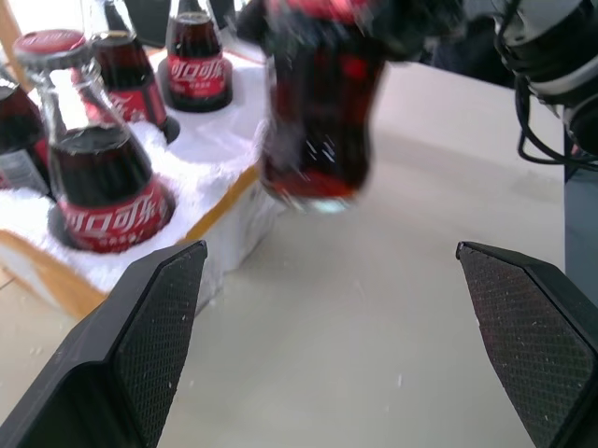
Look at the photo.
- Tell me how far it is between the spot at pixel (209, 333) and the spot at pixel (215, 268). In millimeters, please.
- 46 mm
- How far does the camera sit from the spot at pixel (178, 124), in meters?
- 0.321 m
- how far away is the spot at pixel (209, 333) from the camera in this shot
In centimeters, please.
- 26.1 cm
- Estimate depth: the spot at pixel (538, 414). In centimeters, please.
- 6.9 cm
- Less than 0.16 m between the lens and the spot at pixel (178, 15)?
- no
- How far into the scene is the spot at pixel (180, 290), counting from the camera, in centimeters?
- 8.3 cm
